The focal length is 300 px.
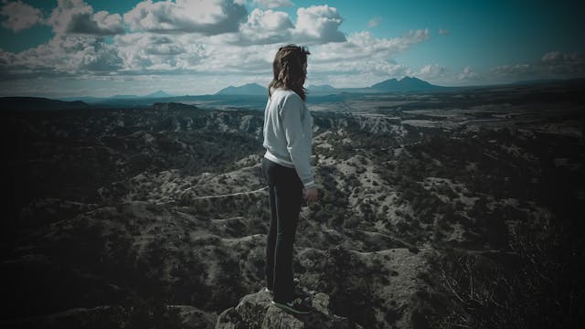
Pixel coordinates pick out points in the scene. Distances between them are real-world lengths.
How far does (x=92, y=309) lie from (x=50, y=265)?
5.89m

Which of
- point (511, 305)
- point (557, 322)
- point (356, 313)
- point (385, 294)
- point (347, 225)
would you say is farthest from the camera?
point (347, 225)

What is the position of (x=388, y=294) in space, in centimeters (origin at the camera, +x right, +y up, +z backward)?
(413, -557, -1269)

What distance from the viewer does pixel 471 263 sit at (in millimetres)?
10430

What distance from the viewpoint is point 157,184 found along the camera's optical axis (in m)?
75.1

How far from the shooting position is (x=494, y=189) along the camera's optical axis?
1848 inches

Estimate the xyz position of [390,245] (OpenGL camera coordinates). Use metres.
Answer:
(9.87, -8.12, -29.77)

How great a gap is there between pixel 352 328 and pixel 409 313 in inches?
228

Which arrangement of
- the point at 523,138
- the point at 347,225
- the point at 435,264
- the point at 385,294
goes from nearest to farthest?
the point at 385,294
the point at 435,264
the point at 347,225
the point at 523,138

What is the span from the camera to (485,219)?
128 ft

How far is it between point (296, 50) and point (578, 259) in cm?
775

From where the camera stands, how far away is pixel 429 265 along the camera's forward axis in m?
15.4

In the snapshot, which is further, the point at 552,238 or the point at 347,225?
the point at 347,225

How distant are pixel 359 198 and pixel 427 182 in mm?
12577

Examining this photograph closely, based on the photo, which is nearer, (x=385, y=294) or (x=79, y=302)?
(x=79, y=302)

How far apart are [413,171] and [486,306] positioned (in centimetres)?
5465

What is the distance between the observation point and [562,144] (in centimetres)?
7475

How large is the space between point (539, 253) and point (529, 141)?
86345 millimetres

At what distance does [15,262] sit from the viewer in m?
12.0

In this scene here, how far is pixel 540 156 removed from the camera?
65.9 meters

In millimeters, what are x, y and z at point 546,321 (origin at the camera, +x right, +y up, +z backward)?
(4779, -2954, -5586)

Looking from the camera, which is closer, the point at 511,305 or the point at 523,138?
the point at 511,305

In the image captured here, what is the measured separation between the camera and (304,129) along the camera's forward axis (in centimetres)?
423
